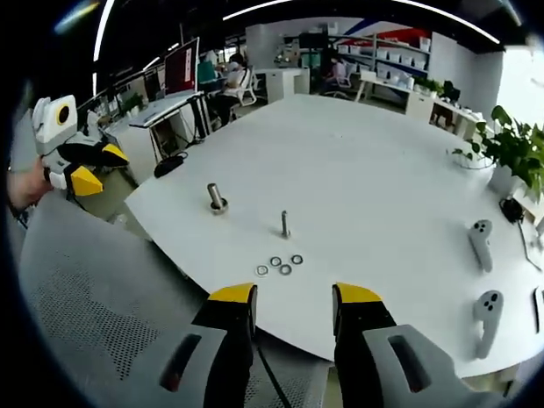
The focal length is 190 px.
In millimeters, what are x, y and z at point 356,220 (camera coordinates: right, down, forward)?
(159, 32, 324)

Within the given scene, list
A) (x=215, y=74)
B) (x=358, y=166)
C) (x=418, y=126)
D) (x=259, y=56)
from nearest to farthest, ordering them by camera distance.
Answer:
(x=358, y=166) → (x=418, y=126) → (x=215, y=74) → (x=259, y=56)

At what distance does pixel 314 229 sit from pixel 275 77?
12.966ft

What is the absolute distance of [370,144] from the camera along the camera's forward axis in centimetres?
53.2

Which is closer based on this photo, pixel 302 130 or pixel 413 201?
pixel 413 201

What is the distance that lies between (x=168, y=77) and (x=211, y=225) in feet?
2.918

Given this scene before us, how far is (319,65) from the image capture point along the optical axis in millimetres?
3464

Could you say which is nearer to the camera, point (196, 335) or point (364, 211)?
point (196, 335)

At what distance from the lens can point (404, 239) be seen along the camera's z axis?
0.276 m

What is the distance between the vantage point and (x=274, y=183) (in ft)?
1.396

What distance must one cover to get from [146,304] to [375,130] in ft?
2.885

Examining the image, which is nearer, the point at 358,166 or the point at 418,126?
the point at 358,166

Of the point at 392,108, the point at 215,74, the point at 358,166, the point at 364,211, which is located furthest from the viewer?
the point at 392,108

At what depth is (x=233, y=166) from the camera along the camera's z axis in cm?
50.0

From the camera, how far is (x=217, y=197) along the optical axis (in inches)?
13.78

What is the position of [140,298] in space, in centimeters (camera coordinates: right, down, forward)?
(-24.5, 17.1, 24.3)

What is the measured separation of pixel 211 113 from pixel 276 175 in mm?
2658

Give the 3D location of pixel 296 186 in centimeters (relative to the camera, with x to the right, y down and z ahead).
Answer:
(5.4, -3.9, 41.0)

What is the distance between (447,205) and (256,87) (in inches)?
181.56

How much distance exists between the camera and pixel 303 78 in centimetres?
352.1

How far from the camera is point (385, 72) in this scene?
3.642 m

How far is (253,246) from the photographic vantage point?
1.017 feet

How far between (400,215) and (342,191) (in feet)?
0.455
